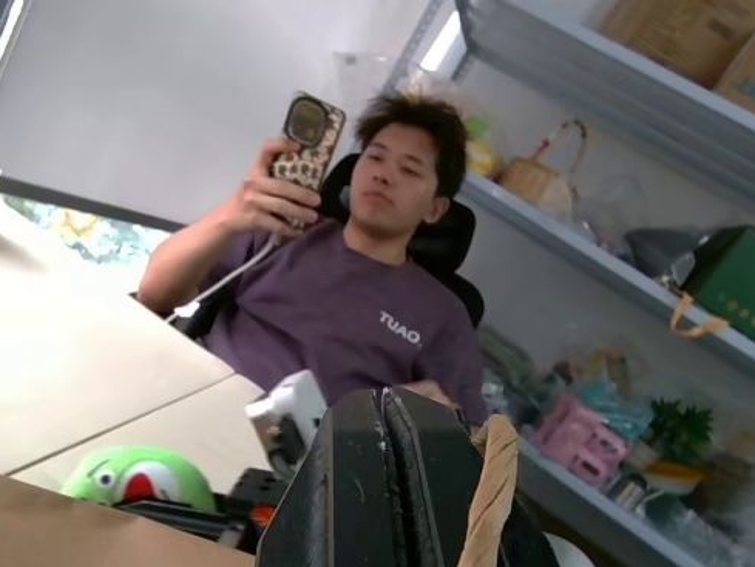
In this image, the depth of the green plush toy located at 118,475 is roughly 32.1 cm.
Tip to tip, the green plush toy located at 118,475 measures about 7.1 cm.
